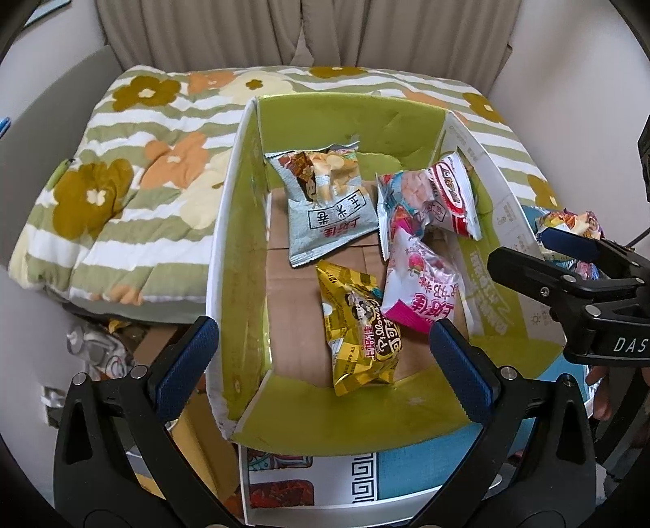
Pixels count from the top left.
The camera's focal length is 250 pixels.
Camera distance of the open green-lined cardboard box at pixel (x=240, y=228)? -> around 0.186 metres
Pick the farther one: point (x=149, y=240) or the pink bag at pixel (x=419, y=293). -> point (x=149, y=240)
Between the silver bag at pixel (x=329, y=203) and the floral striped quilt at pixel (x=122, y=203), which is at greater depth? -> the floral striped quilt
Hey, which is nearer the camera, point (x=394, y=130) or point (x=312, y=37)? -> point (x=394, y=130)
